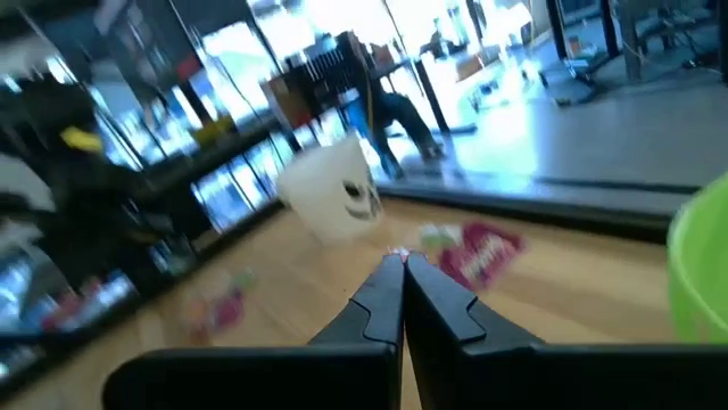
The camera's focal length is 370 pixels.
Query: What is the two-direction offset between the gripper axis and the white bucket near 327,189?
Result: 6.6 centimetres left / 9.7 centimetres down
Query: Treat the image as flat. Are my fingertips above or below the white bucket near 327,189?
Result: below
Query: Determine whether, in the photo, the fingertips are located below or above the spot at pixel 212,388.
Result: above
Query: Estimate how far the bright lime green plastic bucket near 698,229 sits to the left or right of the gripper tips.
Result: 13.0 centimetres right
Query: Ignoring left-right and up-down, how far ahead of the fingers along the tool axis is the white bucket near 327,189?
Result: 37.3 centimetres
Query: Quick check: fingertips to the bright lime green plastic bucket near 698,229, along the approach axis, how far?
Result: 4.8 centimetres
